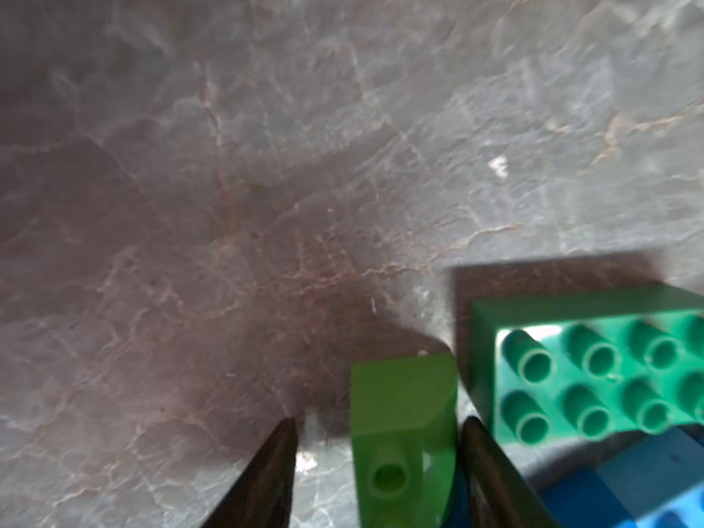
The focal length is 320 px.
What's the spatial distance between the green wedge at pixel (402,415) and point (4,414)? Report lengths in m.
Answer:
0.116 meters
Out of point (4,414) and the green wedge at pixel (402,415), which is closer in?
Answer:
the green wedge at pixel (402,415)
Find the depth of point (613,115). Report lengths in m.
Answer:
0.083 meters
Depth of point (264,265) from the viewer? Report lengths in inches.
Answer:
3.7 inches
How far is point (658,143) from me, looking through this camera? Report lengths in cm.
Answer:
8.4 centimeters
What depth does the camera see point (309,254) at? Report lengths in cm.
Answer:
9.3 centimeters
